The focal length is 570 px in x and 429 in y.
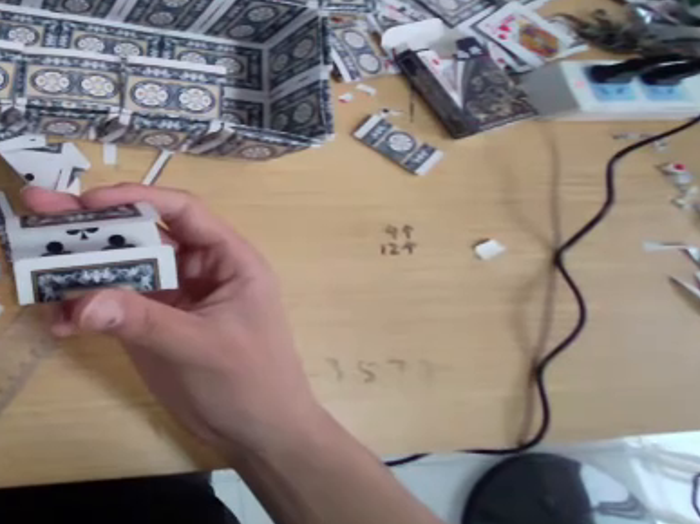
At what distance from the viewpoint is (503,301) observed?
473 mm

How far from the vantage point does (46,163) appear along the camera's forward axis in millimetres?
307

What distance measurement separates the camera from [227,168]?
38.3 cm

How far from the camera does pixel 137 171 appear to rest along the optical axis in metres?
0.339

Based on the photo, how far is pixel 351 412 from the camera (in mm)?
401

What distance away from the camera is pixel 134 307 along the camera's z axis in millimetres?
195

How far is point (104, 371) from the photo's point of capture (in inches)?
12.61

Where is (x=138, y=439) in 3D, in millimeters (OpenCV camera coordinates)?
(-107, 128, 328)

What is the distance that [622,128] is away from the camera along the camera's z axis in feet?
1.865

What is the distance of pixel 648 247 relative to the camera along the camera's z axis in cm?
55.5
